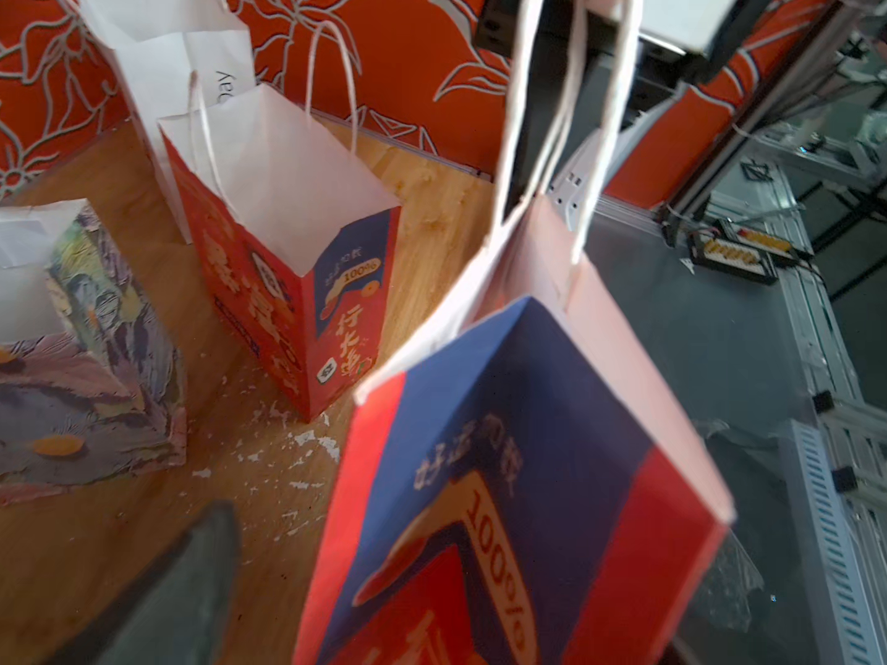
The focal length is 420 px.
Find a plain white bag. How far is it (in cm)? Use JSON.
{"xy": [158, 18], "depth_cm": 57.7}
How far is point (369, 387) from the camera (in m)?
0.060
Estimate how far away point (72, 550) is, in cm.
39.7
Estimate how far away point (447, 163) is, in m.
0.900
